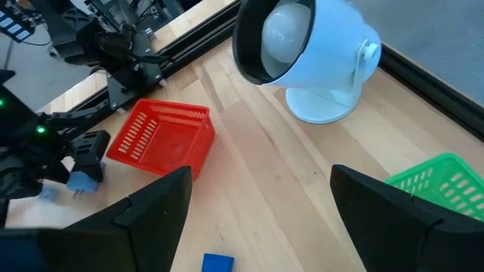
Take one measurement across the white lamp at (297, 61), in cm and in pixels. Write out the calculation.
Real size: about 16.2 cm
Edge pixels: (236, 61), (377, 61)
Size in the image = 377 - 236 = 141 px
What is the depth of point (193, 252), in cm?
32.1
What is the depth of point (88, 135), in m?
0.38
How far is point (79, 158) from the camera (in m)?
0.36
